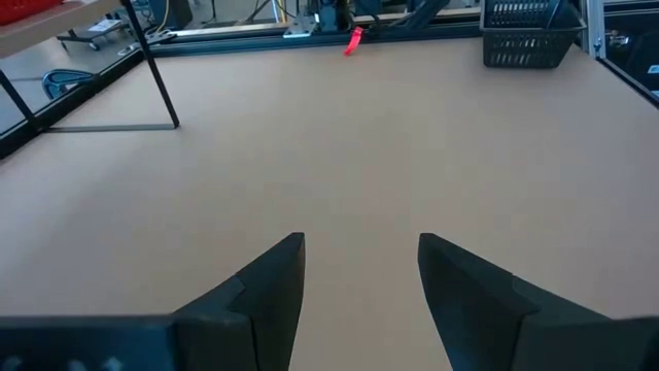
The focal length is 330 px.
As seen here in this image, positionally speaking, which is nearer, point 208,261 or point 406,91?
point 208,261

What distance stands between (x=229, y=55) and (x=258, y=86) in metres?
0.171

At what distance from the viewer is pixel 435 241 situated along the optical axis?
0.097 meters

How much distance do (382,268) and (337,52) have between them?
440 millimetres

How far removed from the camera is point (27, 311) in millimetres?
232

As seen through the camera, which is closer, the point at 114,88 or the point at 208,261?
the point at 208,261

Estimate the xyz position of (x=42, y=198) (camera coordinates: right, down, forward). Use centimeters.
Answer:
(-29.0, 0.9, 33.1)

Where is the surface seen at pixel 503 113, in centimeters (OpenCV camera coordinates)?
(19.0, -8.4, 36.8)

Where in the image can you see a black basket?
(525, 32)

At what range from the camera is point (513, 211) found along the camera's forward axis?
0.261 metres

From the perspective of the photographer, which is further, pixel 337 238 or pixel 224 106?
pixel 224 106

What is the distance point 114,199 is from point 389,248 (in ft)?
0.867

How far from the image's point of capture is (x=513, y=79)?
427 millimetres

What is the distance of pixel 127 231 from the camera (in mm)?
284

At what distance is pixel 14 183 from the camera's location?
1.161 feet

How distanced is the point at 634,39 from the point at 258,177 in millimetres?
608

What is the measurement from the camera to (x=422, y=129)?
359mm

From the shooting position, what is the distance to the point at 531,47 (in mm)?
404
